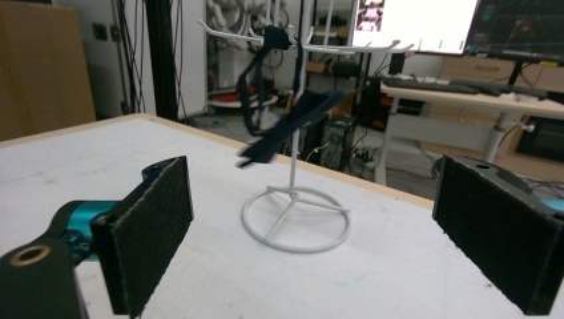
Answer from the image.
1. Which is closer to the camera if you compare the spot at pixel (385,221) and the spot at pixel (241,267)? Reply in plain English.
It's the spot at pixel (241,267).
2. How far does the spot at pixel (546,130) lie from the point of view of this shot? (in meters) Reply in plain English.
It's roughly 2.02 metres from the lens.
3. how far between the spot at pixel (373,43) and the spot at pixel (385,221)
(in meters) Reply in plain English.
I'd say 1.48 metres.
